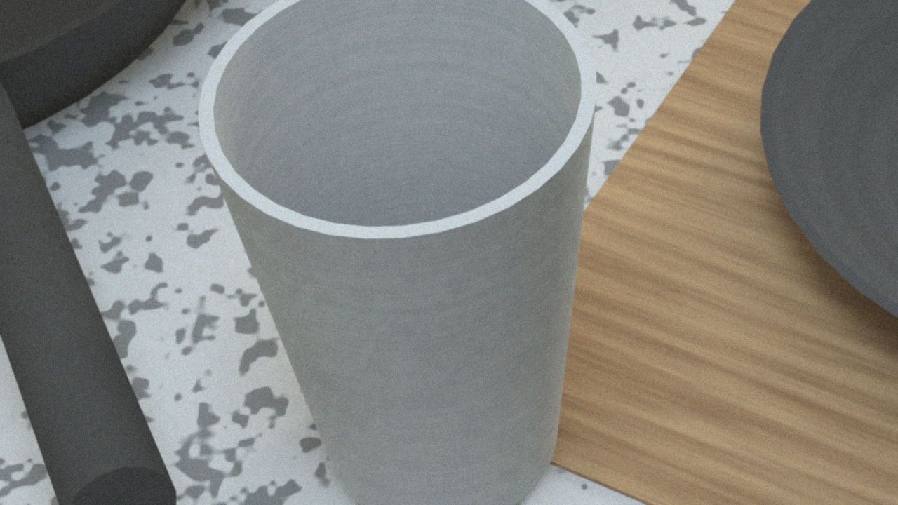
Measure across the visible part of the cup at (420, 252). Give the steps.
True span: about 6.8 cm
Edges: (245, 252), (578, 252)
Span in pixels = 578 - 245 = 333 px
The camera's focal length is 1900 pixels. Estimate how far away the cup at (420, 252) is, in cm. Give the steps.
Depth = focal length * true span / span in pixels = 1900 * 6.8 / 333 = 38.8 cm
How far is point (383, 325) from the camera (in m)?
0.370
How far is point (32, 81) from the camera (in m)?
0.514
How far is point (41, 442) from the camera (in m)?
0.383
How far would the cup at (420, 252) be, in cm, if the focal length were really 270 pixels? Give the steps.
Depth = focal length * true span / span in pixels = 270 * 6.8 / 333 = 5.5 cm
